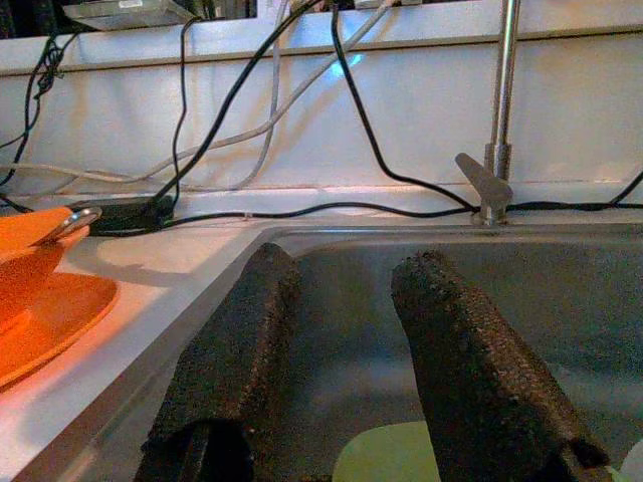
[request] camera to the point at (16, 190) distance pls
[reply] ~0.572 m
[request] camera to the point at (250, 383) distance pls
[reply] ~0.060 m
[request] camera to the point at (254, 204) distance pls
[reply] ~0.532 m
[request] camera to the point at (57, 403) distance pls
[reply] ~0.191 m
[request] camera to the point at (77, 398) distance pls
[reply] ~0.193 m
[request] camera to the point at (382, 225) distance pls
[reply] ~0.477 m
